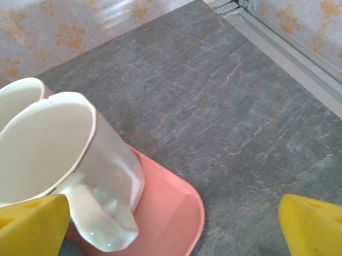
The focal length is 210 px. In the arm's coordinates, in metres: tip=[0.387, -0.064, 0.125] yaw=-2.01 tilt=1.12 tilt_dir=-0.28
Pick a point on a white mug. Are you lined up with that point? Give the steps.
White mug: at (64, 155)
Going straight down, the gripper lands at: (211, 239)
Gap right in the image ~ -0.115 m
Gap up in the image ~ 0.063 m
Image right, in the arm's axes = (cos(yaw), sin(yaw)) = (cos(-2.01), sin(-2.01)) = (-0.425, -0.905)
Image up, in the arm's axes = (-sin(yaw), cos(yaw)) = (0.905, -0.425)
Move = gap right * image right + gap up * image up = -0.115 * (-0.425, -0.905) + 0.063 * (0.905, -0.425) = (0.106, 0.077) m
Target = tip + move = (0.387, -0.064) + (0.106, 0.077) = (0.493, 0.013) m
Length of the move = sqrt(0.106**2 + 0.077**2) = 0.131 m
Lined up (within 0.02 m)? 0.131 >= 0.02, so no
